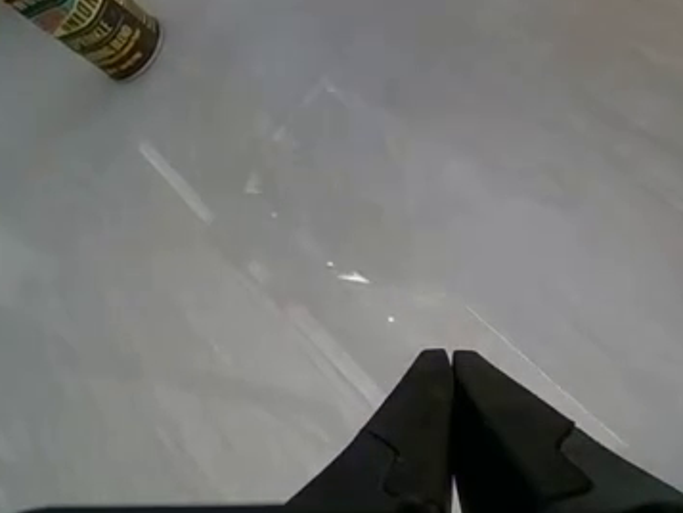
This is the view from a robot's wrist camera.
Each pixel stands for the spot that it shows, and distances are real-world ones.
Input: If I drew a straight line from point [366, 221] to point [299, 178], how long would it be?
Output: 5.0 centimetres
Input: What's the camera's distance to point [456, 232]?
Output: 26.8 centimetres
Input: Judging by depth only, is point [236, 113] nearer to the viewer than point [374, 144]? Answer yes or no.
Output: no
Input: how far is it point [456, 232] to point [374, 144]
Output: 6.8 centimetres
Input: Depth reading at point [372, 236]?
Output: 28.9 centimetres
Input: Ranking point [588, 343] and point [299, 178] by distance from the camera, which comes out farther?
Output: point [299, 178]
